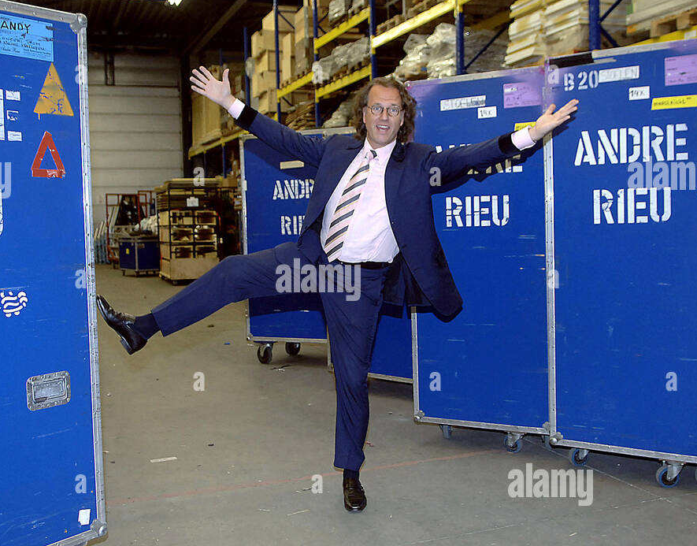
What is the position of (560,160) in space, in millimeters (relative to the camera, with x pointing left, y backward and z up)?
(-1173, -4412, 621)

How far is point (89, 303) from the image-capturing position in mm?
2921

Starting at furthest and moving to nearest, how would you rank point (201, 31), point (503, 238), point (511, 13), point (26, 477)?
point (201, 31)
point (511, 13)
point (503, 238)
point (26, 477)

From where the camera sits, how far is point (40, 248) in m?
2.74

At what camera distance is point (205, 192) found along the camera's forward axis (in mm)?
16046

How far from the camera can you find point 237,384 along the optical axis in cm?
679

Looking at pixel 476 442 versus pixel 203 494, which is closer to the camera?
pixel 203 494

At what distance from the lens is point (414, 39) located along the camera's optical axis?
8.98 metres

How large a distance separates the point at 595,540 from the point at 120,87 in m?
23.2

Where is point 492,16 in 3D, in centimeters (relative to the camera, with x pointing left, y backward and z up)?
(-160, -894, 286)

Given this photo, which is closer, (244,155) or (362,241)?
(362,241)

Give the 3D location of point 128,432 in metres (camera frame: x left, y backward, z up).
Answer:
(1.53, -5.31, -1.11)

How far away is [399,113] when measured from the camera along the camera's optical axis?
3808 millimetres

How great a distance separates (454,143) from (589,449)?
1970 millimetres

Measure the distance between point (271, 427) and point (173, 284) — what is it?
10.6 meters

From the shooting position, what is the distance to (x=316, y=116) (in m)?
12.3

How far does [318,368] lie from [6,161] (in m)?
5.14

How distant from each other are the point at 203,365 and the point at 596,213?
452cm

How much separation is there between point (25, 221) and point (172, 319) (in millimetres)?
1023

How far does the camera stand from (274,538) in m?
3.45

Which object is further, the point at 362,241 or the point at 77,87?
the point at 362,241

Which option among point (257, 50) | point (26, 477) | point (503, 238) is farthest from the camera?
point (257, 50)

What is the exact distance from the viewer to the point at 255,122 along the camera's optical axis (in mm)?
3776
